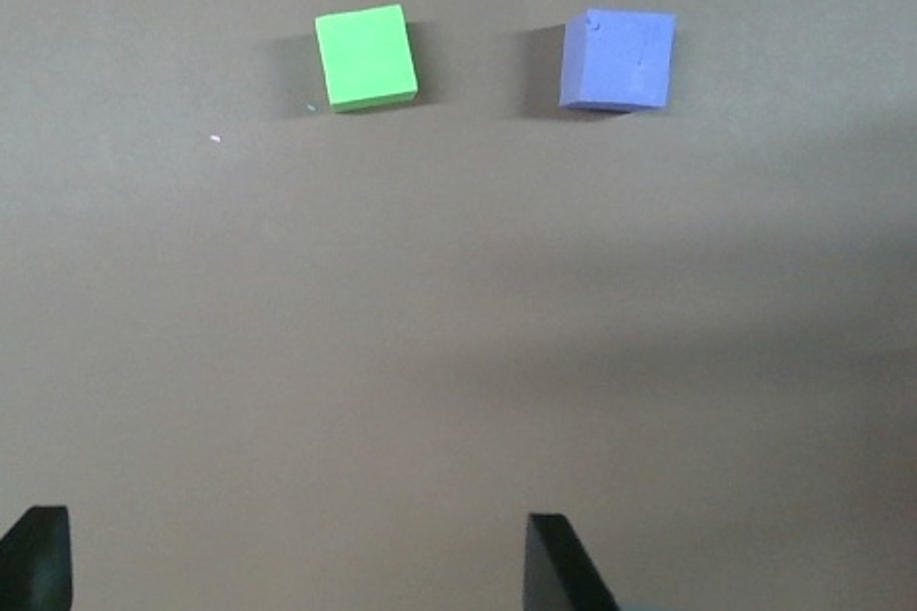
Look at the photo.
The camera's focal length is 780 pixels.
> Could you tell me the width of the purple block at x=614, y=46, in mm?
70
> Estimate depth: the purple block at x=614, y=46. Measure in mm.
529
